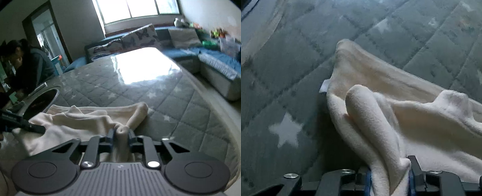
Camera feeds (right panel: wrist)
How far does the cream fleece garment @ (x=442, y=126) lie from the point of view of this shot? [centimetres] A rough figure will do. 18 centimetres.
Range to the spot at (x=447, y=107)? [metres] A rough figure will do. 0.19 metres.
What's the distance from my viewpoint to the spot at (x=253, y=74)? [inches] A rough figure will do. 7 inches.
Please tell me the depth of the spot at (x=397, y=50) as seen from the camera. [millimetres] 246 millimetres.
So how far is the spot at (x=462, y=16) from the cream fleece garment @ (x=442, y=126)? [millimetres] 243 millimetres.
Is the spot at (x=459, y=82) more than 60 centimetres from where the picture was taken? Nope.
